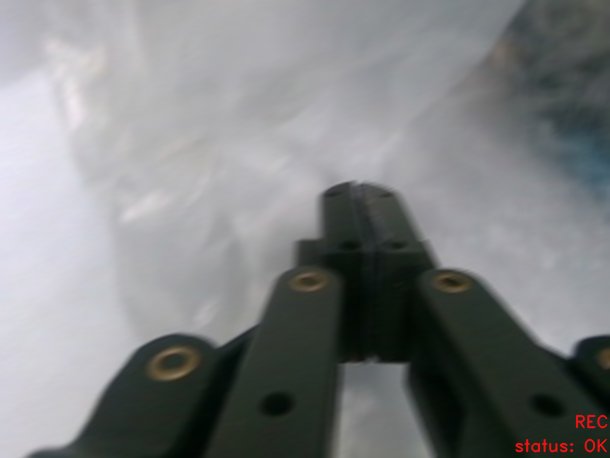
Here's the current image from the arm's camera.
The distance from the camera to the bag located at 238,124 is 13.1 centimeters.
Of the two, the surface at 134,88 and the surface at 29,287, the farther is the surface at 134,88.
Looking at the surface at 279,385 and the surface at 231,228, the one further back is the surface at 231,228.
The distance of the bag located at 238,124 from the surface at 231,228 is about 4.1 centimeters.
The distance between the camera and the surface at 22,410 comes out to 10.4 centimeters.
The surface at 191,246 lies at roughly 11.6 centimeters from the camera.
